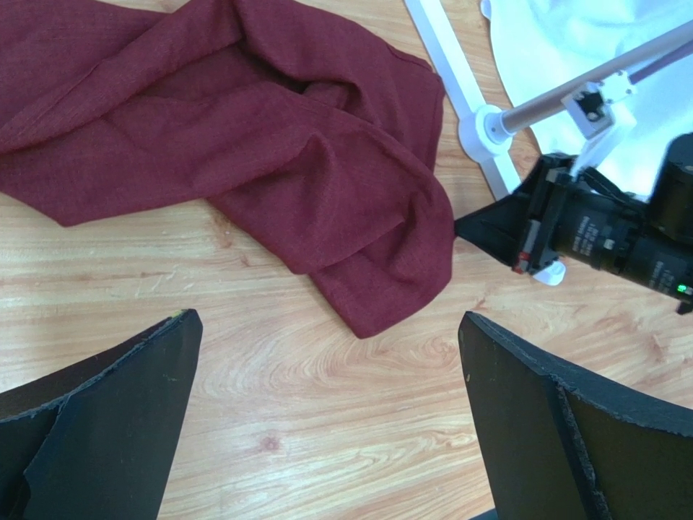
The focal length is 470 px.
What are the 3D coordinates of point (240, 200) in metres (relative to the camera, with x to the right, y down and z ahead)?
(-0.079, -0.044, 0.345)

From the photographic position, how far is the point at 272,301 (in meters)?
0.374

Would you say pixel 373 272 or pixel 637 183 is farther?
pixel 637 183

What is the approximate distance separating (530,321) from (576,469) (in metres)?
0.492

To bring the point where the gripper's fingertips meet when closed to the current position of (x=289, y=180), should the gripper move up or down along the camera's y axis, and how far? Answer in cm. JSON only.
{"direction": "up", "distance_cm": 8.0}

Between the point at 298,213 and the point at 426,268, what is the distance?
0.151 metres

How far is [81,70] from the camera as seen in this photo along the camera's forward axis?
1.020ft

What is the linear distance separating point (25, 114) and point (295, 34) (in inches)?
8.34

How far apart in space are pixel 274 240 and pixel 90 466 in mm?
278

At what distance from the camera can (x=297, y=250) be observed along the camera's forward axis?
1.177 ft

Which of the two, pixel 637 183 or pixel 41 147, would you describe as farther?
pixel 637 183

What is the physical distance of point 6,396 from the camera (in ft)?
0.262

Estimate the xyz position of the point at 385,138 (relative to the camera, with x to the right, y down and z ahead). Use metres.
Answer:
(0.035, -0.109, 0.421)

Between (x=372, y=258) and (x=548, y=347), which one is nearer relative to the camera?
(x=372, y=258)

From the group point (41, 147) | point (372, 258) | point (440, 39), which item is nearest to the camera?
point (41, 147)

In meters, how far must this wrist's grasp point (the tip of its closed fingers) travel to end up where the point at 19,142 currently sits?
0.222

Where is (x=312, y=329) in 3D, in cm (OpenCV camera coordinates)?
(-2.9, 5.8, 38.9)

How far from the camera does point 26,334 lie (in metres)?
0.282

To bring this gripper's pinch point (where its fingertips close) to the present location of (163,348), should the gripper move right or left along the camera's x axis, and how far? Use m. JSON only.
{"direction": "left", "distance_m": 0.041}

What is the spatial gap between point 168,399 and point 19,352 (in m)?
0.223

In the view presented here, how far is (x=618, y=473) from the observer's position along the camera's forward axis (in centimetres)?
6.9

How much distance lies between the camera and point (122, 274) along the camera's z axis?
1.040 ft

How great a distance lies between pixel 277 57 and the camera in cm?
37.3

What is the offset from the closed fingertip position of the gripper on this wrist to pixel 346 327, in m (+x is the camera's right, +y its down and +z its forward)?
(0.005, 0.038, 0.259)

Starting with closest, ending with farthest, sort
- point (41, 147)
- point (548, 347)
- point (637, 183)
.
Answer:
1. point (41, 147)
2. point (548, 347)
3. point (637, 183)

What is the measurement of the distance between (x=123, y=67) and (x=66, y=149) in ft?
0.219

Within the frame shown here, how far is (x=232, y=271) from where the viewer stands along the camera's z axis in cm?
36.0
